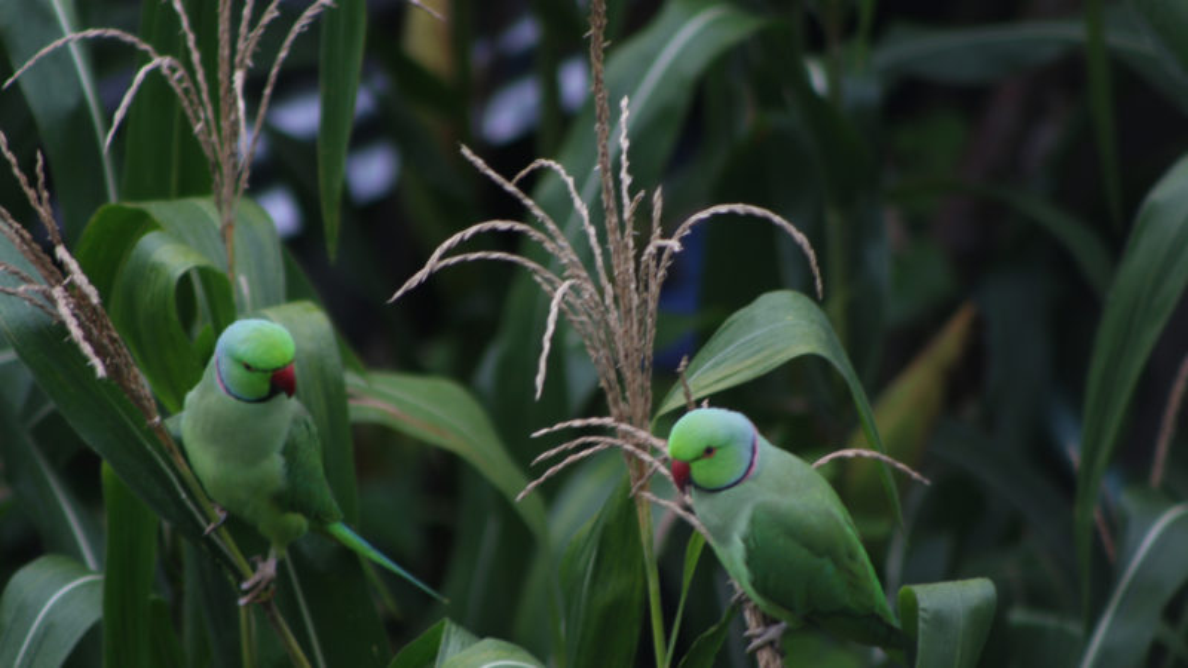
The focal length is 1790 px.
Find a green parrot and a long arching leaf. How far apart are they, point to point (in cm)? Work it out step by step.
Green parrot: at (263, 447), depth ≈ 96.2 cm
Long arching leaf: at (774, 348), depth ≈ 97.3 cm
Gap across the image ≈ 28.1 cm
Depth gap = 97.3 − 96.2 = 1.1 cm
Distance = √(gap across the image² + depth gap²) = √(28.1² + 1.1²) = 28.1 cm
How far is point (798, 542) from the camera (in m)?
0.957
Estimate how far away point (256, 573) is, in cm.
98.3
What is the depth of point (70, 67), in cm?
118.9
